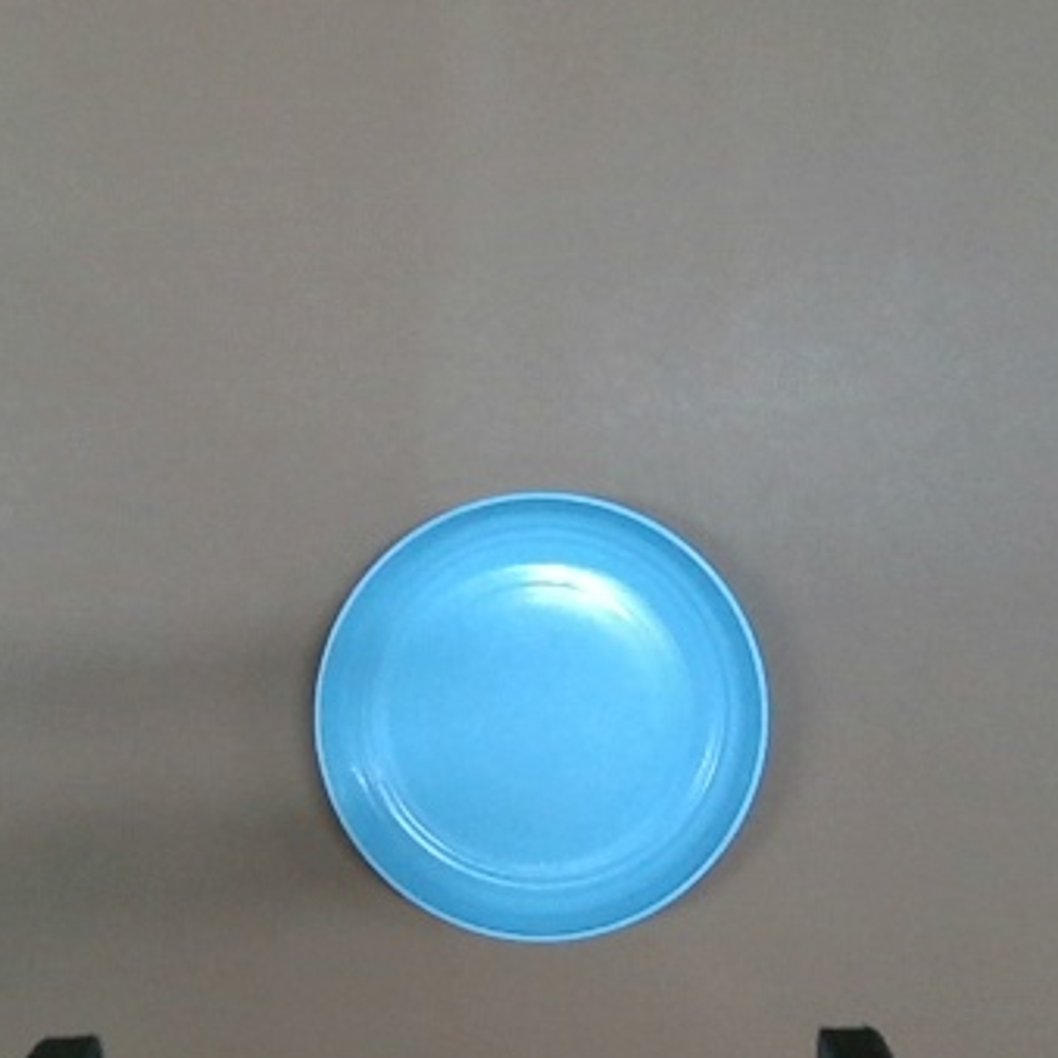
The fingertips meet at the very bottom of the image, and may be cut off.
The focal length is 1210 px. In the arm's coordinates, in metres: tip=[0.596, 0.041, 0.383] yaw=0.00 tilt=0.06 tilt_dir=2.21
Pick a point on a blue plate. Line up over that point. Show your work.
Blue plate: pixel (541, 716)
Where the gripper would land: (546, 685)
Error right in the picture ~ -0.002 m
Error up in the picture ~ -0.014 m
Picture right, in the arm's axes = (cos(yaw), sin(yaw)) = (cos(0.00), sin(0.00)) = (1.000, 0.000)
Picture up, in the arm's axes = (-sin(yaw), cos(yaw)) = (0.000, 1.000)
Move = error right * picture right + error up * picture up = -0.002 * (1.000, 0.000) + (-0.014) * (0.000, 1.000) = (-0.002, -0.014) m
New position = tip + move = (0.596, 0.041) + (-0.002, -0.014) = (0.594, 0.027) m
Distance to move = sqrt((-0.002)**2 + (-0.014)**2) = 0.014 m
Lined up to begin with (within 0.02 m)? 0.014 < 0.02, so yes
